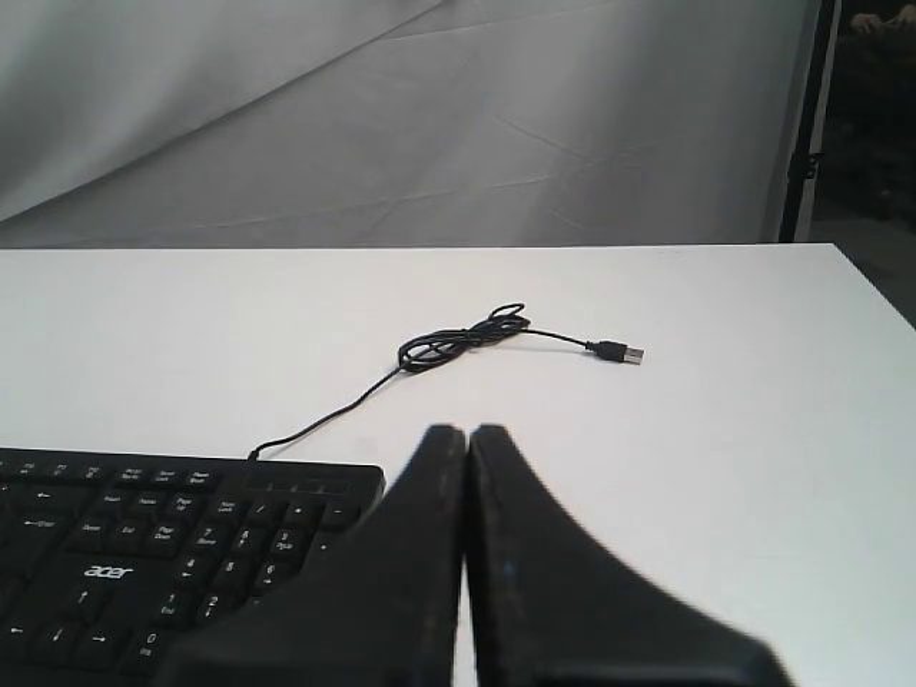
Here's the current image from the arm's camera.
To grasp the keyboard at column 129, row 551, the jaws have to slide left.
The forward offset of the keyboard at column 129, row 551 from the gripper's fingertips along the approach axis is 182 millimeters.
